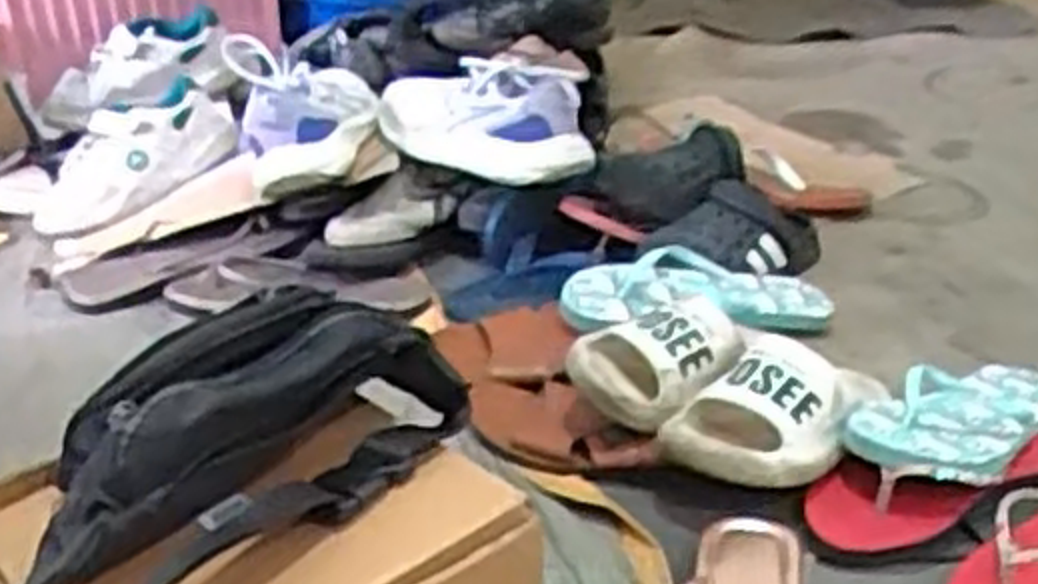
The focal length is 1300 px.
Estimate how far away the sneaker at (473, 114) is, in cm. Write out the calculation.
Edges: (377, 118), (579, 118)
Actual size parallel to the image plane ≈ 19.8 cm
Size in pixels = 579 − 377 = 202 px
Depth = focal length × actual size / size in pixels = 1300 × 19.8 / 202 = 127.4 cm
